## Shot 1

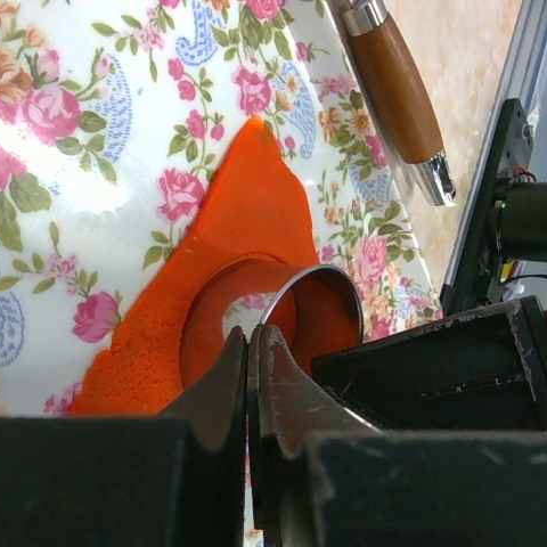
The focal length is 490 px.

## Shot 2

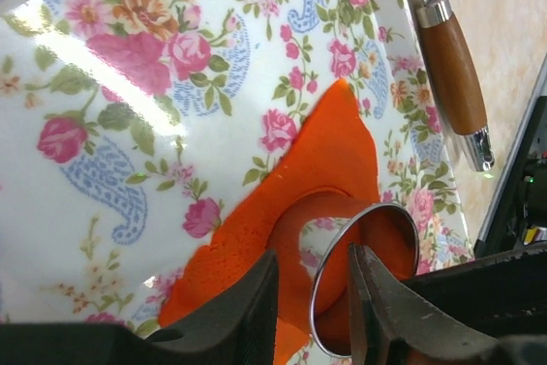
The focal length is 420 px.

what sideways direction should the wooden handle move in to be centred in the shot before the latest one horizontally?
left

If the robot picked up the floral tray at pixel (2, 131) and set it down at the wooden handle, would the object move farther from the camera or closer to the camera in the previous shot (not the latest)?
farther

